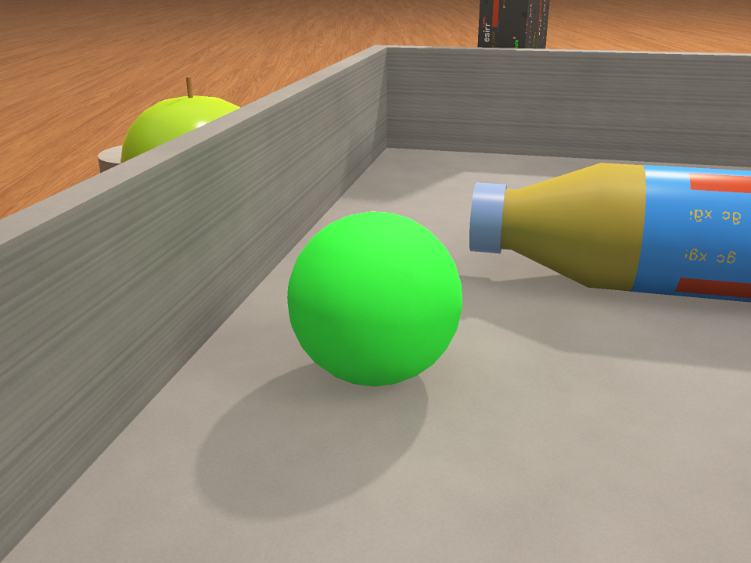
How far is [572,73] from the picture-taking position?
1.624 feet

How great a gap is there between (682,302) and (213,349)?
0.621ft

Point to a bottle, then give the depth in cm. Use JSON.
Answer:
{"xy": [627, 228], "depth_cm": 28.1}

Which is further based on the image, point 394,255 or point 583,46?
point 583,46

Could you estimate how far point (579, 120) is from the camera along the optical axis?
50.6 cm

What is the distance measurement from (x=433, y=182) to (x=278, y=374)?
0.242 metres

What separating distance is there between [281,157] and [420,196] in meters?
0.125

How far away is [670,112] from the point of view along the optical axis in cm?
49.0

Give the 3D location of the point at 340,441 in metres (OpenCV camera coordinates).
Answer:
(-0.010, 0.047, 0.215)

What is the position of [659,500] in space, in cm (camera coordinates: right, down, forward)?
(7.5, 5.7, 19.2)

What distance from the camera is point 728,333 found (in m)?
0.276

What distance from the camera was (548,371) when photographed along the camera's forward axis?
0.251 m

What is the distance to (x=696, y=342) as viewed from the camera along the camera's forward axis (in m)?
0.269

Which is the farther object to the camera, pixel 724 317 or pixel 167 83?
pixel 167 83

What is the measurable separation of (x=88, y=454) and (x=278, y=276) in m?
0.138

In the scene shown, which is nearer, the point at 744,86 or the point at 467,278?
the point at 467,278

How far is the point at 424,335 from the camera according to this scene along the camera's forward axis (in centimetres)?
21.7

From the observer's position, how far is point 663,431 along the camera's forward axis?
0.219 meters
